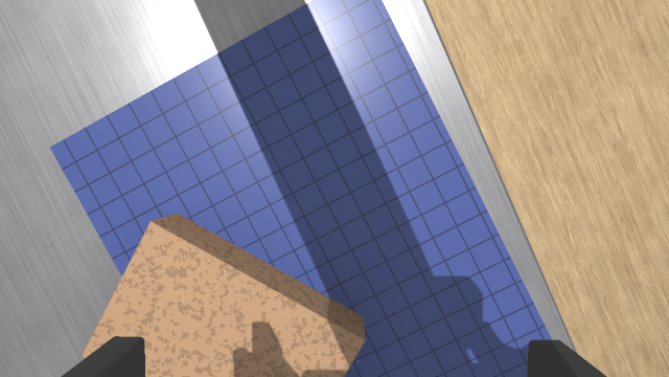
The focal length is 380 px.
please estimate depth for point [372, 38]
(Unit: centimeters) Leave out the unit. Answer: 21.7
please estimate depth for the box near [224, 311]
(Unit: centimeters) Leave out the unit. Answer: 19.9
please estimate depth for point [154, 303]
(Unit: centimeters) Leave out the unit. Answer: 20.0
